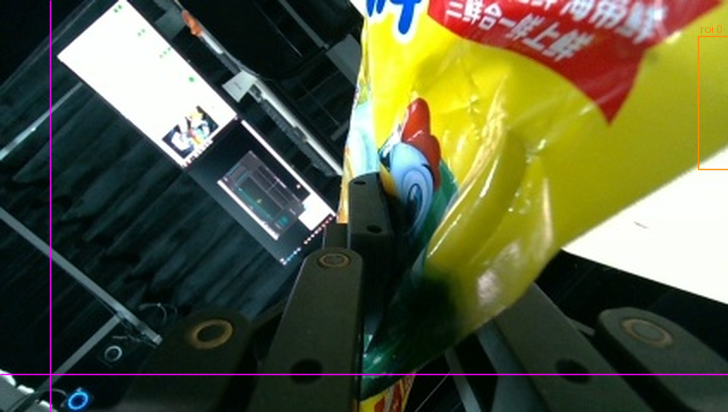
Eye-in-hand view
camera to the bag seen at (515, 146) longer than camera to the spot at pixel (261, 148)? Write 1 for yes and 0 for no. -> 0
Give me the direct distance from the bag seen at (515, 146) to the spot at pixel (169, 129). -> 6.3 ft
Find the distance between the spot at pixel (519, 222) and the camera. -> 0.2 ft
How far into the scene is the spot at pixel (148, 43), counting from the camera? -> 5.4 ft
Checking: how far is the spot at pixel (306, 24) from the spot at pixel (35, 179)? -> 6.1 ft
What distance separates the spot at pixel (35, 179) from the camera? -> 6.8 ft
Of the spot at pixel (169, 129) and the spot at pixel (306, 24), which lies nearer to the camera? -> The spot at pixel (306, 24)
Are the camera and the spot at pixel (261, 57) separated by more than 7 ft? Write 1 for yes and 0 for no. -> 0
